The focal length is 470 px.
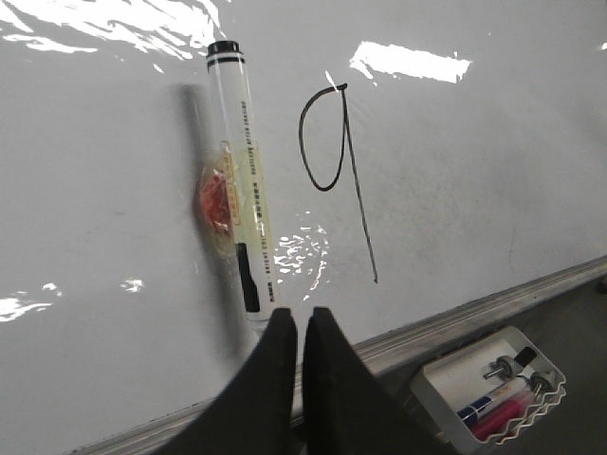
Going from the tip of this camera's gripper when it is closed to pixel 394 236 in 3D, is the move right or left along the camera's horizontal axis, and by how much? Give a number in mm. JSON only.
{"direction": "right", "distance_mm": 57}

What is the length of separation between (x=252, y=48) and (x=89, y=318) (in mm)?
147

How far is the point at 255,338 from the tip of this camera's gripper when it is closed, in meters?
0.116

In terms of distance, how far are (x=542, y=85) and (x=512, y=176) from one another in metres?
0.115

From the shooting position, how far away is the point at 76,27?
0.188m

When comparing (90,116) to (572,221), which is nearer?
(90,116)

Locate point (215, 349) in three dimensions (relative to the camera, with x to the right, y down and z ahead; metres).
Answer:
(-0.040, 0.064, 0.212)

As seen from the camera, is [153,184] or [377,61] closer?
[153,184]

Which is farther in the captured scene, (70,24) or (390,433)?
(70,24)

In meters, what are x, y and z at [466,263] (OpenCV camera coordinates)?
(0.116, 0.040, 0.337)

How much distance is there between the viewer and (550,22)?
1.533 ft

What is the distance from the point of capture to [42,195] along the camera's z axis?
0.176 m

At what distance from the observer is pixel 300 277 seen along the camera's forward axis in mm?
245

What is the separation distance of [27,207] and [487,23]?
364mm

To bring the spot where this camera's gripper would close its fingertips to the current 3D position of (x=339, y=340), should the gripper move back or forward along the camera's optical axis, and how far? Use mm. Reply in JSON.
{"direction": "back", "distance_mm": 21}

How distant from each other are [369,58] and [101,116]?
16.9cm

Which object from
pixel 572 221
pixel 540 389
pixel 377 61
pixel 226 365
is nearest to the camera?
pixel 226 365

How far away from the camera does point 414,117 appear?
1.038ft

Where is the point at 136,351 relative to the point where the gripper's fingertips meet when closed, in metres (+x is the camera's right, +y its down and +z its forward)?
(-0.068, 0.025, 0.075)

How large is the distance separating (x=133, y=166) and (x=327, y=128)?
4.47 inches

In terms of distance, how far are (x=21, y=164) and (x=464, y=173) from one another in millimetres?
283

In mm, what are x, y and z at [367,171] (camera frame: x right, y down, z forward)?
(39, -23, 283)

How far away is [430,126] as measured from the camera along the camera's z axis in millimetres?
326

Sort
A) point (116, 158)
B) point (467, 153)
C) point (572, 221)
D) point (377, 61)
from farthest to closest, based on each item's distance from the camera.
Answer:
point (572, 221) > point (467, 153) > point (377, 61) > point (116, 158)

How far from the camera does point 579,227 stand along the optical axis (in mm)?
471

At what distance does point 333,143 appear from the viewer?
0.268 metres

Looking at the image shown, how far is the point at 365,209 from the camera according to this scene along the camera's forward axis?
27.9 centimetres
